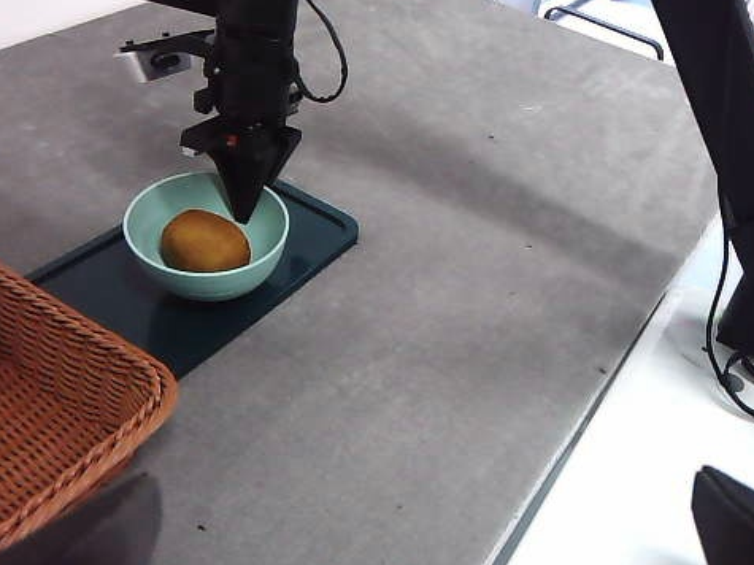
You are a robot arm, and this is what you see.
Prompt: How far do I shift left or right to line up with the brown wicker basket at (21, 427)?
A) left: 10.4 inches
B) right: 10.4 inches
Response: A

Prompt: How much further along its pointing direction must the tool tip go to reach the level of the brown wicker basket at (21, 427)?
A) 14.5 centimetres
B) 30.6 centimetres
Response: B

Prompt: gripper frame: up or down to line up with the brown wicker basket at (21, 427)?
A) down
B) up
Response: A

